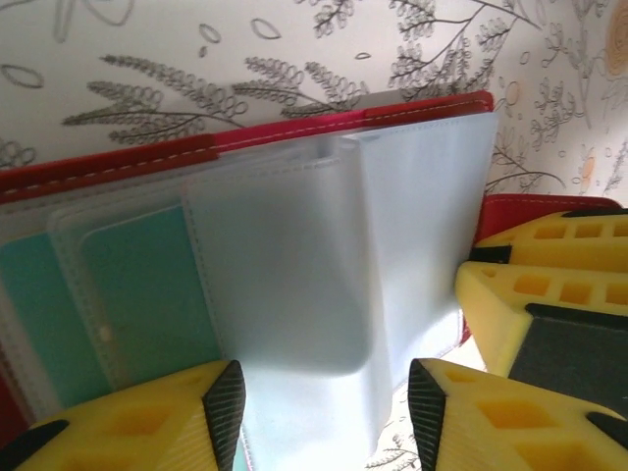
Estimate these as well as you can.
Q: Estimate the camera's range to the spot at pixel (412,112).
A: 118 mm.
Q: Estimate the camera's range to the spot at pixel (248,43).
A: 84 mm.
Q: Estimate the camera's range to the spot at pixel (354,223).
A: 98 mm.
Q: Estimate the camera's range to the spot at pixel (39,357).
A: 69 mm.
Q: Estimate the camera's range to the spot at pixel (365,62).
A: 103 mm.
Q: Estimate the camera's range to the spot at pixel (381,354).
A: 123 mm.
Q: distance camera the spot at pixel (391,34)
A: 106 mm.
